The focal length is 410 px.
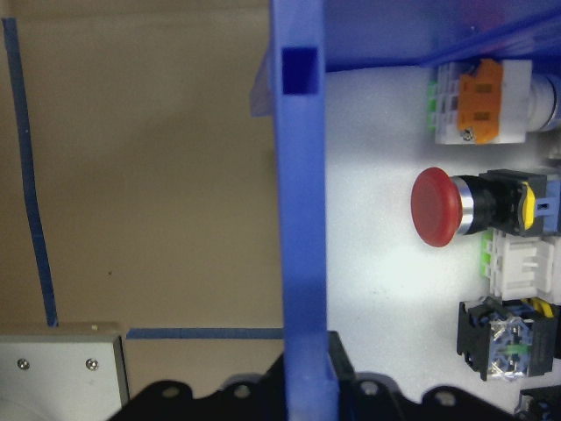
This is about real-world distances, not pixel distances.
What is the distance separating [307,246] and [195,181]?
22.8 cm

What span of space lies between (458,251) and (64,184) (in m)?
0.30

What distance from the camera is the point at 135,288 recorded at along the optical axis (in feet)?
1.09

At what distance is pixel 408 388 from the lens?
0.32m

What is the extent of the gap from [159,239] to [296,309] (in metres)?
0.24

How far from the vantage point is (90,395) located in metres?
0.35

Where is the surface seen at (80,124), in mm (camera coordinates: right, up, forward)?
(-154, 65, 306)

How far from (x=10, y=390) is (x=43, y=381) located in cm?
3.4

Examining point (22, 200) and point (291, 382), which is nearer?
point (291, 382)

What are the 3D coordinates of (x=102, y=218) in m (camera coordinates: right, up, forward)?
(-0.143, -0.007, 0.321)

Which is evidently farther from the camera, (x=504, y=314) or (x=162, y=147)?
(x=162, y=147)

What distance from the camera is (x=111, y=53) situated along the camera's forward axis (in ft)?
0.96

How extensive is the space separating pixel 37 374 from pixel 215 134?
258 millimetres

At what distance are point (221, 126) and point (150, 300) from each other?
0.15 m

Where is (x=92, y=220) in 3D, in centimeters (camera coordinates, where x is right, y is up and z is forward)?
(-15.2, -0.9, 32.2)

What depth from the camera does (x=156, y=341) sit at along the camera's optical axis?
0.34 m

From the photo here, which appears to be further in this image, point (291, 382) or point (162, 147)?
point (162, 147)

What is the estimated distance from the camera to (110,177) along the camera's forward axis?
31.4 cm

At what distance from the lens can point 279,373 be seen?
0.407 feet

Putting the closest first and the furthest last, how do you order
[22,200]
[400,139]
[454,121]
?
[454,121] < [400,139] < [22,200]

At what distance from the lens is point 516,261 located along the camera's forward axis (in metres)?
0.26

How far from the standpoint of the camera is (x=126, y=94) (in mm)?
300

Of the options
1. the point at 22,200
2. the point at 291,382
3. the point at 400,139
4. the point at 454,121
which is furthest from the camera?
the point at 22,200
